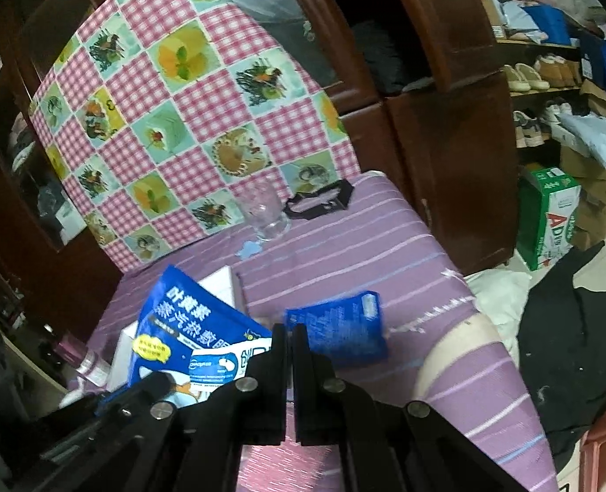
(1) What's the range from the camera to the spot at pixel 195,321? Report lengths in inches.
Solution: ~6.8 inches
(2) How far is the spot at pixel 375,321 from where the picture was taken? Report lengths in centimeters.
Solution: ~29.0 centimeters
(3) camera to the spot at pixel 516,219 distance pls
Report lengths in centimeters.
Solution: ~72.2 centimeters
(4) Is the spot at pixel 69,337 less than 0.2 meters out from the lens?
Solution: nope
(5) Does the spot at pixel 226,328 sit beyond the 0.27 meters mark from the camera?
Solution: nope
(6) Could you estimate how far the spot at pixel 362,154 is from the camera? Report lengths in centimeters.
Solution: ~60.1 centimeters
